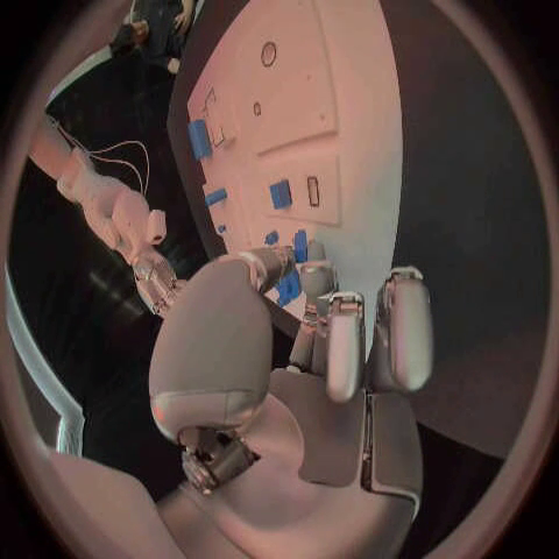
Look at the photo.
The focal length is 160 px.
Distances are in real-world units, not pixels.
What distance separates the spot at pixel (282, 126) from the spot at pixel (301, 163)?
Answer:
about 3.7 cm
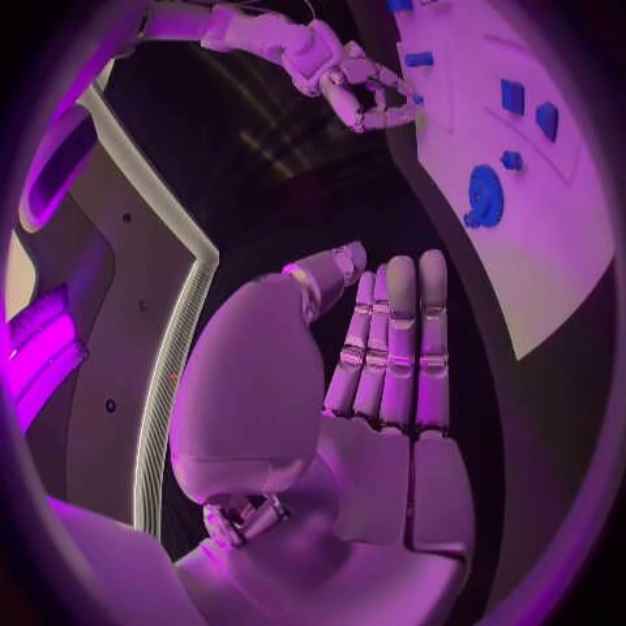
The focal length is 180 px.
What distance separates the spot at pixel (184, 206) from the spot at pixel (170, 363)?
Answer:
about 125.1 cm
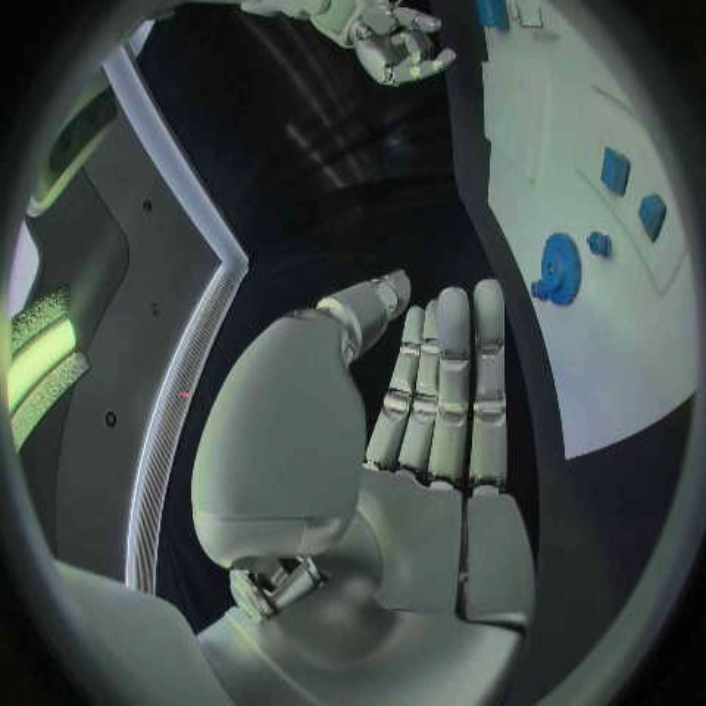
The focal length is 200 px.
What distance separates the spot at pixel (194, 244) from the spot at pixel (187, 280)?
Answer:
about 24.9 cm
